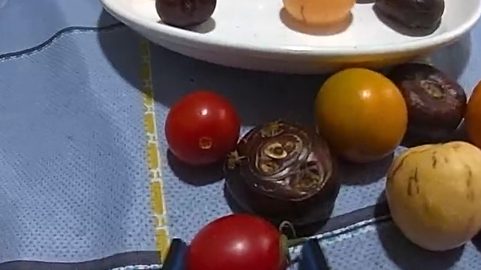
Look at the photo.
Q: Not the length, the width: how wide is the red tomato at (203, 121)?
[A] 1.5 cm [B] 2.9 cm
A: [B]
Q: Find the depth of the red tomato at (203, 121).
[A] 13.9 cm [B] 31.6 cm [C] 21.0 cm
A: [A]
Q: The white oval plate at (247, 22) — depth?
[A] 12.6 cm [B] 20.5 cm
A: [B]
